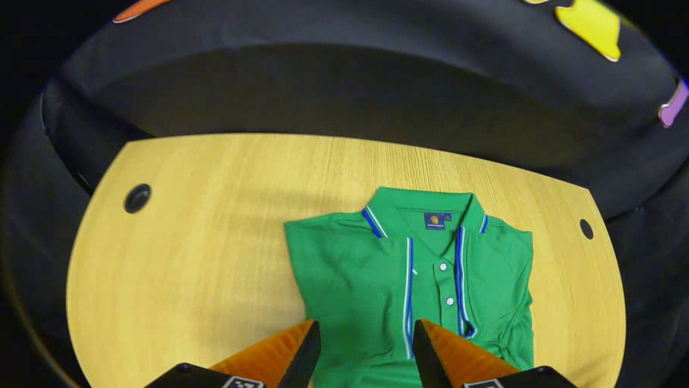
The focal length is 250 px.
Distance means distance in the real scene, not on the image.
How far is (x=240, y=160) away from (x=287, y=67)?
163 mm

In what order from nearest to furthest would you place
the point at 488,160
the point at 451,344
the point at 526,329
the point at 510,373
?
the point at 510,373
the point at 451,344
the point at 526,329
the point at 488,160

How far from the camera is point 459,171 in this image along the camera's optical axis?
0.369 meters

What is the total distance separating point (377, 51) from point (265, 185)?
23.8 centimetres

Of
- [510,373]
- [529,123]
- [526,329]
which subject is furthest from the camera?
[529,123]

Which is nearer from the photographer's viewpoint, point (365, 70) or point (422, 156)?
point (365, 70)

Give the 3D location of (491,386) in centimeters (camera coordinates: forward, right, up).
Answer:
(4.7, 5.0, -7.5)

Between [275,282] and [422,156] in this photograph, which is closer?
[275,282]

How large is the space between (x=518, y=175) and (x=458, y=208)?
0.689 ft

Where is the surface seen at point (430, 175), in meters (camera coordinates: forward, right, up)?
(0.354, 0.129, 0.035)

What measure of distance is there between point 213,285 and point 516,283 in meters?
0.368

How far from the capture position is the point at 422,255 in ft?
0.850

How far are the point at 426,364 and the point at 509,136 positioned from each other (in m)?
0.394

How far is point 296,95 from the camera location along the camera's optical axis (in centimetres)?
31.4

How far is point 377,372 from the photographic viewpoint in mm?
172

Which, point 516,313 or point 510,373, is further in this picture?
point 516,313

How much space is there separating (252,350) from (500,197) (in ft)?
1.322

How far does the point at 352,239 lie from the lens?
0.882 feet

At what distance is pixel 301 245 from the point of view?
259mm

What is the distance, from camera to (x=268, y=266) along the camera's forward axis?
244 millimetres

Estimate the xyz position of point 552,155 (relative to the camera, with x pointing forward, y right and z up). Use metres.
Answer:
(0.343, 0.395, 0.108)

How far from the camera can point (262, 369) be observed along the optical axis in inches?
3.01

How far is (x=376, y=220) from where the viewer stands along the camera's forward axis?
0.925 ft
